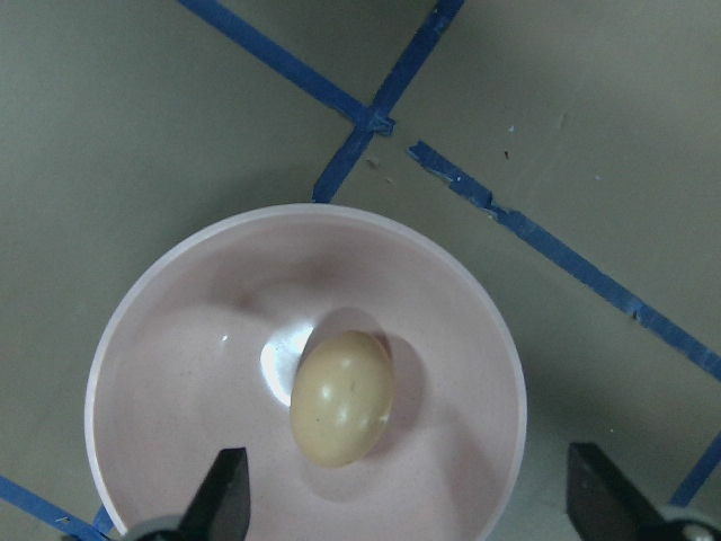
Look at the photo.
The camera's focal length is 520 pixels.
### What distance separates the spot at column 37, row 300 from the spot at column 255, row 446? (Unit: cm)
about 11.6 cm

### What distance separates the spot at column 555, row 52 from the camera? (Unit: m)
about 0.228 m

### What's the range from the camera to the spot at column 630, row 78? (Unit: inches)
about 9.1 in

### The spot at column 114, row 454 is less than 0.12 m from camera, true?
no

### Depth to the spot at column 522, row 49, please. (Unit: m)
about 0.227 m

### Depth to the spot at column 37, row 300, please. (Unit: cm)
about 22.9 cm

